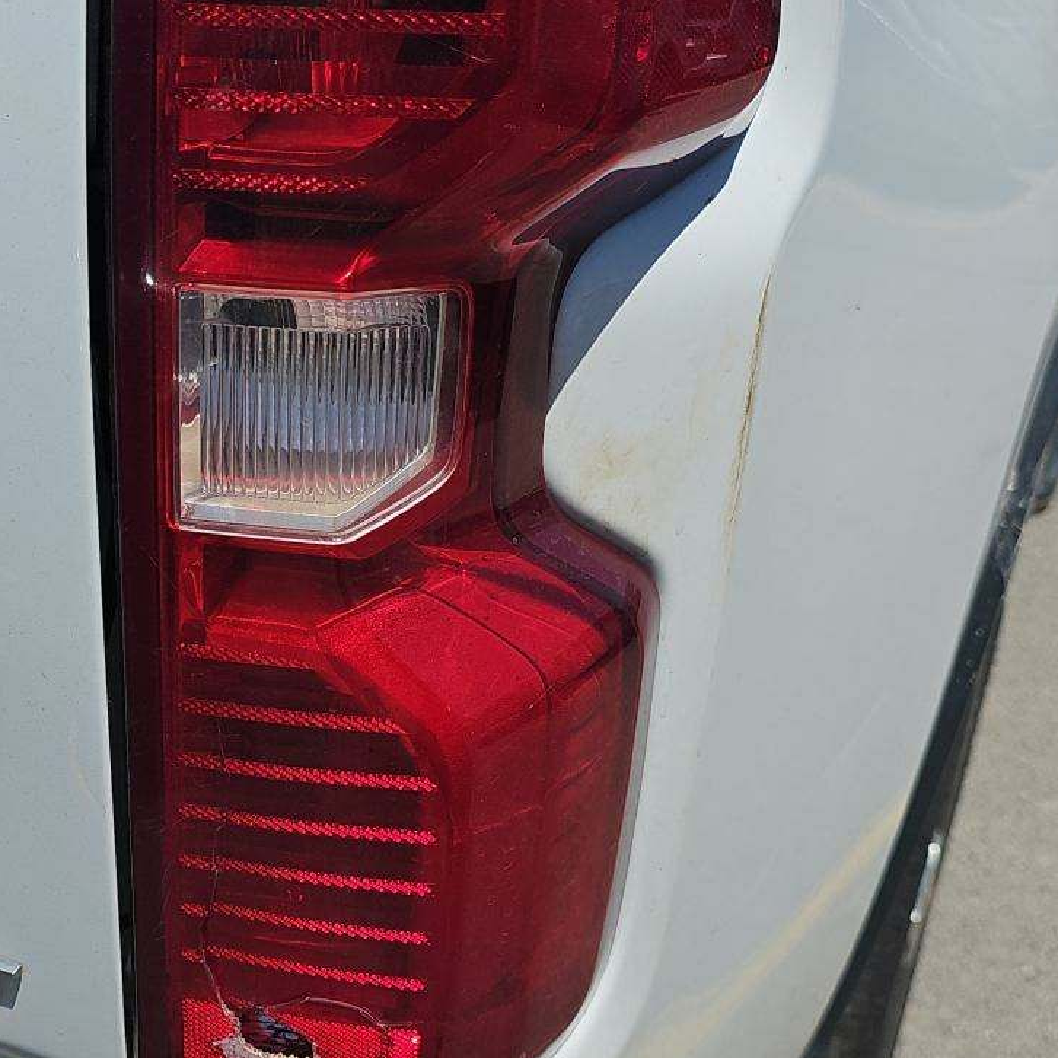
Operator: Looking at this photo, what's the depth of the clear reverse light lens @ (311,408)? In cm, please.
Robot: ~107.8 cm.
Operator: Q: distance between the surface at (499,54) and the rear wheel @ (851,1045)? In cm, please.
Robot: ~83.3 cm.
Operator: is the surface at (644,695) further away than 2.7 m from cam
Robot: No.
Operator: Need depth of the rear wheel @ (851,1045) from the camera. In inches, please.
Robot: ~64.9 in.
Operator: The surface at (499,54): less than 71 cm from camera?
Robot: No.
